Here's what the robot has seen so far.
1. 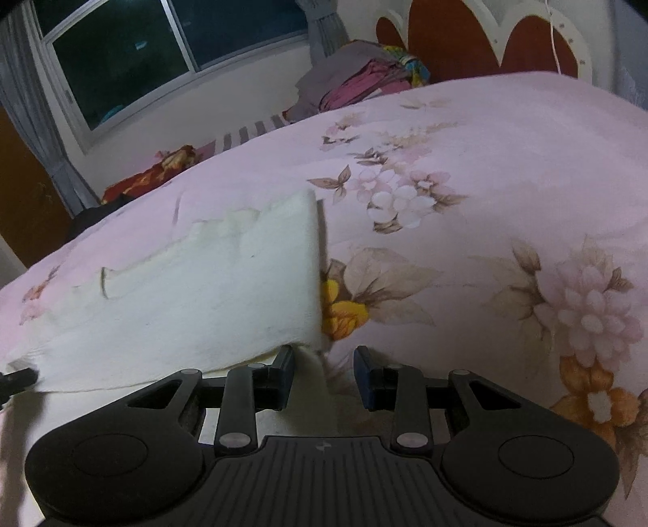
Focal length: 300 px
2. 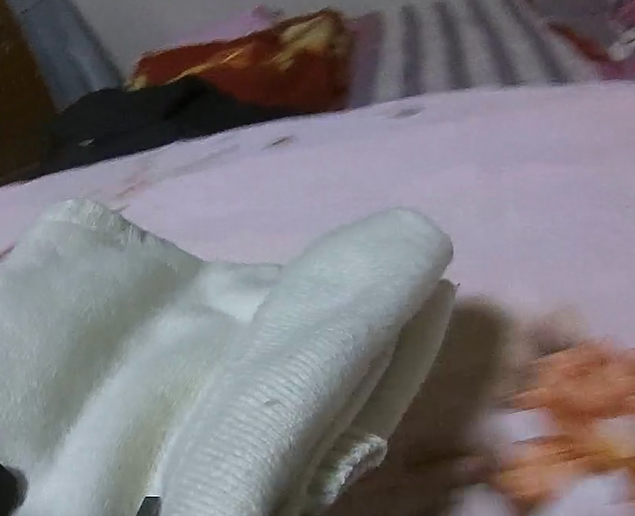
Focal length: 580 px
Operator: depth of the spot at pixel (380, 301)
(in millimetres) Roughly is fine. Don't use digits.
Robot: one hundred forty-five millimetres
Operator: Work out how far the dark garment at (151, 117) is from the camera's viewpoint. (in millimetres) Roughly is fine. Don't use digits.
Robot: one thousand sixty-four millimetres
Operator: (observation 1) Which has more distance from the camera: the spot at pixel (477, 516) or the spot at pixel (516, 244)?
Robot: the spot at pixel (516, 244)
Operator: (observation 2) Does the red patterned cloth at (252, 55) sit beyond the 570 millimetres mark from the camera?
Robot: yes
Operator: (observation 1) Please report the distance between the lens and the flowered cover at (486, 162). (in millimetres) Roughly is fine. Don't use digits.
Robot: two hundred fifty millimetres
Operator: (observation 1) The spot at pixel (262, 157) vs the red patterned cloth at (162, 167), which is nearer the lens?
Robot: the spot at pixel (262, 157)
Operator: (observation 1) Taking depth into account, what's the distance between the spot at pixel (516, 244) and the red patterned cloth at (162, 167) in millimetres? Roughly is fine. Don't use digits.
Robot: one thousand three hundred eighty-two millimetres
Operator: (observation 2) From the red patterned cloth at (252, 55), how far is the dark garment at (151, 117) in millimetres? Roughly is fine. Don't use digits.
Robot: three hundred fifty millimetres
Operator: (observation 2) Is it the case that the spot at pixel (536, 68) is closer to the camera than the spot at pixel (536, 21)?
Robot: yes
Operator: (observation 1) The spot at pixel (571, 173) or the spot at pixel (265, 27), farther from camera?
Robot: the spot at pixel (265, 27)
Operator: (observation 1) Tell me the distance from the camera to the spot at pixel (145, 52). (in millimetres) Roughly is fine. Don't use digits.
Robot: one thousand one hundred sixty-eight millimetres
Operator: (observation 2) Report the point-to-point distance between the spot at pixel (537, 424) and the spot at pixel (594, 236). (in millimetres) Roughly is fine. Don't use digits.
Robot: one hundred twenty-five millimetres
